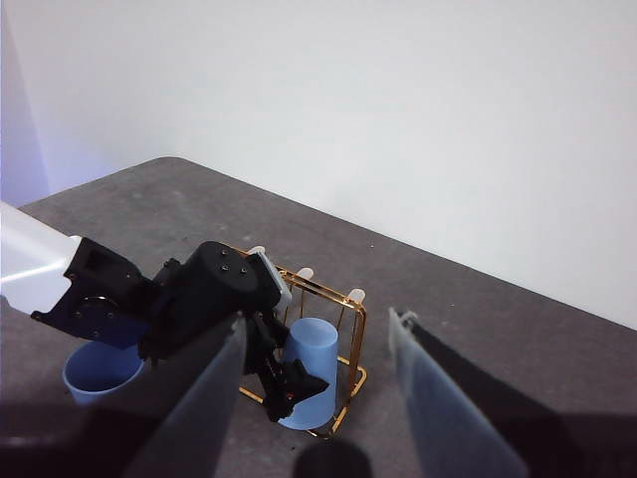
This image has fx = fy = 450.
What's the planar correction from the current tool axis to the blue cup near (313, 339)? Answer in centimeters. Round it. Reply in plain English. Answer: The sideways and vertical offset from the gripper's axis to the blue cup near (313, 339) is 1cm left and 16cm down.
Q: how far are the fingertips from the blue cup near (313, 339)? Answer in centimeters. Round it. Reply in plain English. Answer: Measured at the fingertips, my distance to the blue cup near (313, 339) is 29cm.
